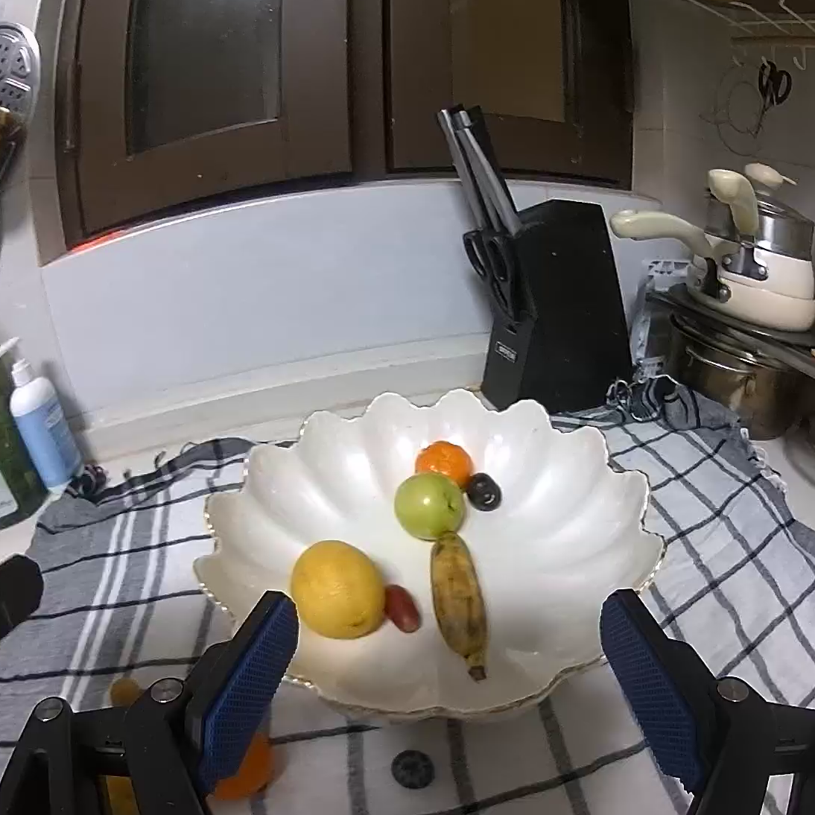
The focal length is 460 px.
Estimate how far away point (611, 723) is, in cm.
21.8
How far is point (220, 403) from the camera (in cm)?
47.1
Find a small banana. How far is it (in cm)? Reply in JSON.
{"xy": [460, 614], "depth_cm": 25.0}
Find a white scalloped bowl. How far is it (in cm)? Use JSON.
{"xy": [563, 541], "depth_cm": 32.2}
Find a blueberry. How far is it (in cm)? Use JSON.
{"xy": [485, 493], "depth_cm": 35.1}
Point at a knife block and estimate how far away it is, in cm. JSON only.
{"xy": [559, 355], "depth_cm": 45.6}
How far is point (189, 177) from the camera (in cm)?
36.7
